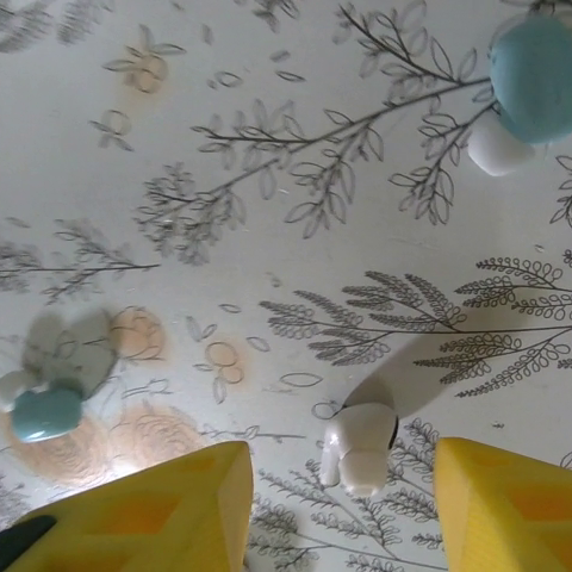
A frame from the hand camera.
Prompt: Facing the camera, which way do I nudge the pale-blue earbud near column 48, row 411 so it gets nearer the white earbud near column 359, row 447, my left or right?
Response: left

Prompt: If the white earbud near column 359, row 447 and the pale-blue earbud near column 48, row 411 were swept leftward together in the camera's view, which of the pale-blue earbud near column 48, row 411 or the white earbud near column 359, row 447 would be at the back, liable to be bumped from behind?
Response: the white earbud

